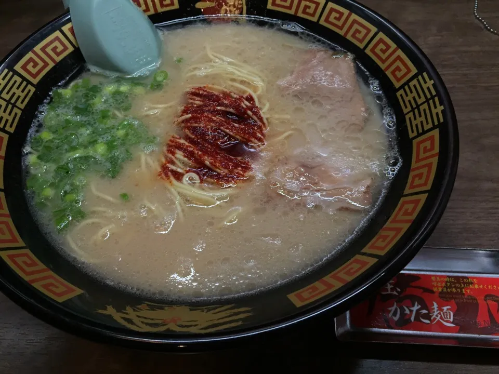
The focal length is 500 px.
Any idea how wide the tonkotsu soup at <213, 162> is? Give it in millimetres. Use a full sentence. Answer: To fit around the tonkotsu soup at <213, 162>, the fingers should spread 165 mm.
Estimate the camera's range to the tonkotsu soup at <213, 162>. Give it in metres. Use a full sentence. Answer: The tonkotsu soup at <213, 162> lies at roughly 0.224 m from the camera.
